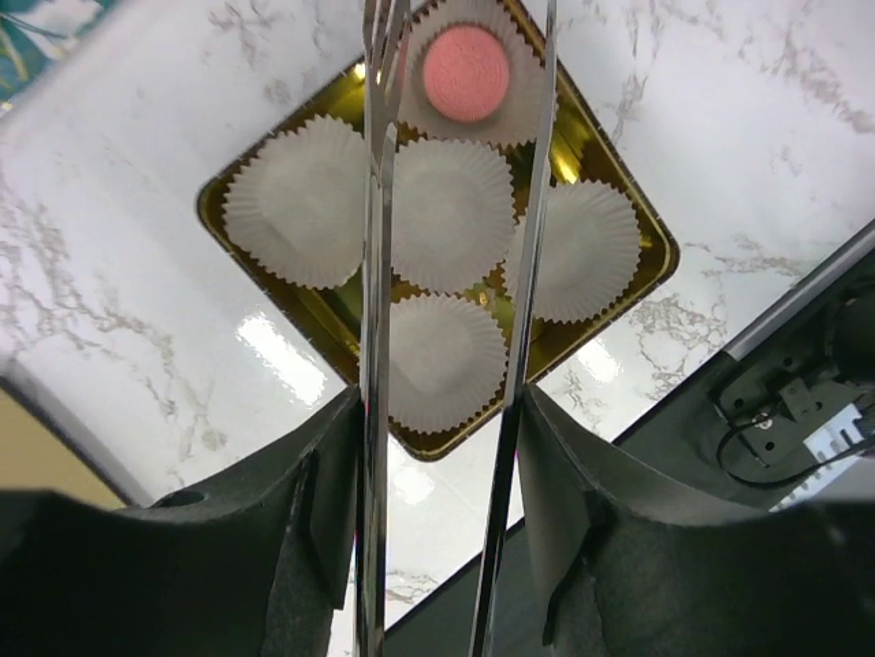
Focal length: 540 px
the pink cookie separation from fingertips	19 centimeters
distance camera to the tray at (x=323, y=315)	28 centimeters
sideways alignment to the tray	6 centimeters to the left
